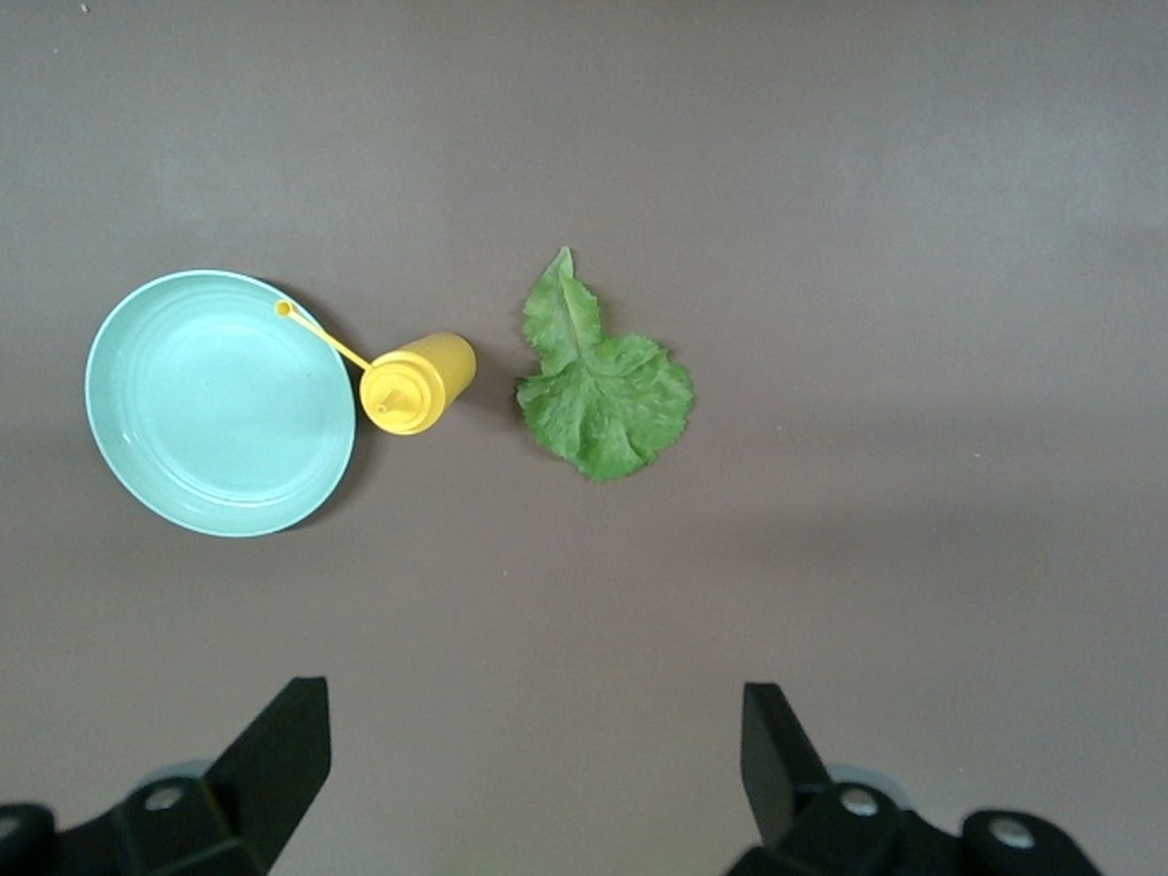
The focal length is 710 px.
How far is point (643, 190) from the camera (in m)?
0.50
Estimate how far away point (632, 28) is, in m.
0.48
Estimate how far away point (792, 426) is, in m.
0.54
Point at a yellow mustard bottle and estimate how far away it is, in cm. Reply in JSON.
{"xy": [418, 385], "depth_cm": 38.3}
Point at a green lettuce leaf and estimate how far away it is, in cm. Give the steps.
Pixel: (603, 393)
Endpoints: (523, 314), (658, 453)
Span in pixels = √((658 - 523)² + (453 - 314)²) = 194 px
True span ≈ 14.4 cm
Depth = focal length · true span / span in pixels = 710 · 14.4 / 194 = 52.7 cm
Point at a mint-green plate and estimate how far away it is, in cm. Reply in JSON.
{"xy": [219, 429], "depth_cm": 53.7}
